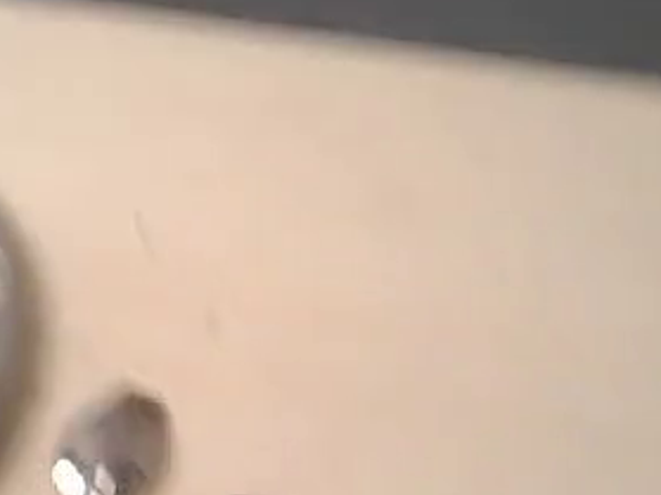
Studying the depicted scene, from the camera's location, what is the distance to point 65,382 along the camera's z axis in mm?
511

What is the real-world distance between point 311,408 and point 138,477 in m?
0.08

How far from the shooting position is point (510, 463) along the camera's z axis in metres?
0.53

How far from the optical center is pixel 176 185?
0.58 metres

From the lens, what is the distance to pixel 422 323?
1.826 ft

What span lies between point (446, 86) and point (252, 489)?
0.25 meters

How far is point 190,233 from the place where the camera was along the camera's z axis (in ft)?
1.85

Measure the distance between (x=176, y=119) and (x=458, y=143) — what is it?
146mm

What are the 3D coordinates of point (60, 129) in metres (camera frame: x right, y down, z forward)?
(-0.138, -0.061, 0.588)

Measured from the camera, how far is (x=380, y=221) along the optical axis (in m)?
0.58

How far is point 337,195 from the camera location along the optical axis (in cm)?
59.0

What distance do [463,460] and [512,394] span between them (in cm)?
4.2

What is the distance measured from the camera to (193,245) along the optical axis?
56.1 cm

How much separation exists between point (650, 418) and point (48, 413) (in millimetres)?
268

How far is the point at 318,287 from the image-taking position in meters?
0.56

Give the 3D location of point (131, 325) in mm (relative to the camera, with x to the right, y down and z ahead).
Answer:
(-91, 36, 532)

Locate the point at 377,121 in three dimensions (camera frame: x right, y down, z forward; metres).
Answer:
(0.024, -0.065, 0.620)

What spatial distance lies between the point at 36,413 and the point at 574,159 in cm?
30.3
